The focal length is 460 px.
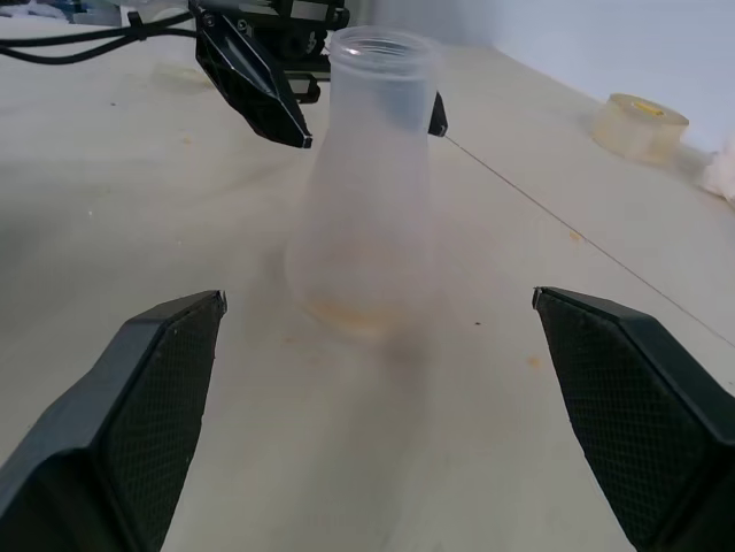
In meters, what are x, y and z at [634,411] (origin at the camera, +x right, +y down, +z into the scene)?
(0.042, 0.021, 0.068)

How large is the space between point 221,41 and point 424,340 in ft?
0.556

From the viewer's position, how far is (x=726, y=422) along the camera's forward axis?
57 millimetres

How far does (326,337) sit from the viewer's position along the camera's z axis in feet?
0.774

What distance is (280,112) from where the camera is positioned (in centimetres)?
18.5

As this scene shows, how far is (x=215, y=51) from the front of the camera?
0.189 meters

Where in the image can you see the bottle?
(369, 194)

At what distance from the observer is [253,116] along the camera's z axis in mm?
194

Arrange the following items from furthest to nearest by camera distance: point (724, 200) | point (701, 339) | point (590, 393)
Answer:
point (724, 200)
point (701, 339)
point (590, 393)

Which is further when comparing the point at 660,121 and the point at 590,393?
the point at 660,121

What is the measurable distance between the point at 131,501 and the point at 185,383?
2.1 cm

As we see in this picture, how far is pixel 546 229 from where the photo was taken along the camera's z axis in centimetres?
37.3

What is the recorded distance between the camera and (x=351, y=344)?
9.24 inches

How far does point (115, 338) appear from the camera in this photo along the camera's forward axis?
0.070 meters

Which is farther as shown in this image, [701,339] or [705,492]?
[701,339]

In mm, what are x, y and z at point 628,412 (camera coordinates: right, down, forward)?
(41, 21, 69)
